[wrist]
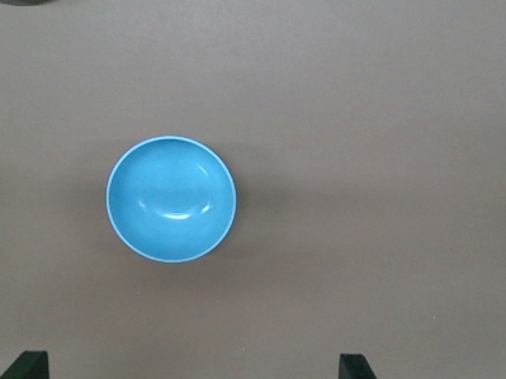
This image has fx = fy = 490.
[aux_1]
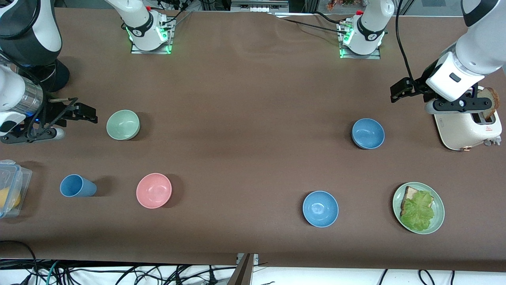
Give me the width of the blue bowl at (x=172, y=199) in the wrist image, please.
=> 14 centimeters
